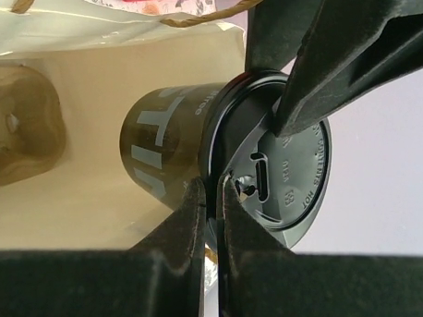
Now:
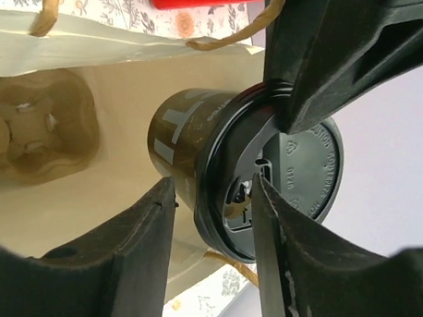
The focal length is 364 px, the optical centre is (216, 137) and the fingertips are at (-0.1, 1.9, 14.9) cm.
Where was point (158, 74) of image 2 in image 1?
[125, 67]
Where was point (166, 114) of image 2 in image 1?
[141, 116]
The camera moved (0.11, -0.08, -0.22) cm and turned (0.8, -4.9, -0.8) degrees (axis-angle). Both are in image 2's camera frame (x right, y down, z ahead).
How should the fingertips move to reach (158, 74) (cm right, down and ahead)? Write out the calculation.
Same point in image 1: (125, 67)
Lens distortion: small
Corrected for the turn = (125, 67) rotated by (-0.8, 4.9, 0.8) degrees = (159, 72)
Shift in y = 72 - 74 = -2 px, too small to triangulate
Depth by eye ≈ 30.3 cm
Right of the camera = (x - centre x) * depth / focal length = (158 - 216) * 30.3 / 364 = -4.8 cm
Down from the camera = (y - centre y) * depth / focal length = (74 - 137) * 30.3 / 364 = -5.2 cm
Offset = (right, down, depth) - fingertips = (-4.8, -5.2, 30.3) - (-0.1, 1.9, 14.9) = (-4.7, -7.1, 15.4) cm
Would closing now pinch that exact spot? no
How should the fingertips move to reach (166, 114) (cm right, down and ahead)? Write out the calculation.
Same point in image 1: (141, 116)
Lens distortion: small
Corrected for the turn = (141, 116) rotated by (-0.8, 4.9, 0.8) degrees = (173, 121)
Shift in x = 173 - 166 = 7 px, too small to triangulate
Depth by eye ≈ 20.1 cm
Right of the camera = (x - centre x) * depth / focal length = (166 - 216) * 20.1 / 364 = -2.8 cm
Down from the camera = (y - centre y) * depth / focal length = (114 - 137) * 20.1 / 364 = -1.3 cm
Offset = (right, down, depth) - fingertips = (-2.8, -1.3, 20.1) - (-0.1, 1.9, 14.9) = (-2.7, -3.2, 5.2) cm
Would closing now pinch that exact spot? no
